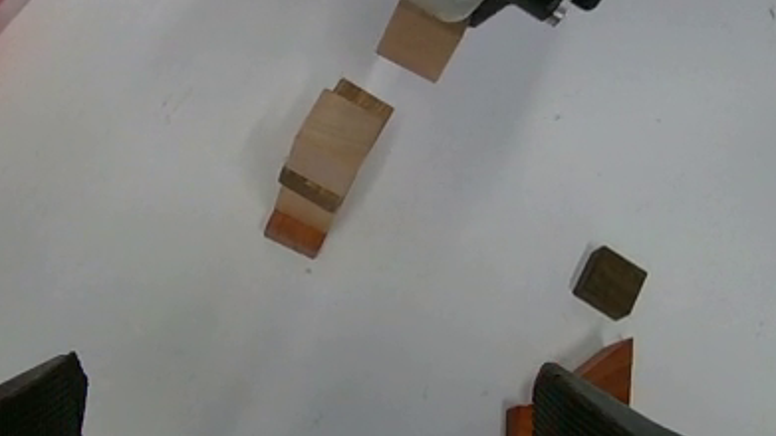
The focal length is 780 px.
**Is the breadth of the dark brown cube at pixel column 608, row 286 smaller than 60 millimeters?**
Yes

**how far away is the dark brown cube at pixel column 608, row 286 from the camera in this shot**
I'd say 424 millimeters.

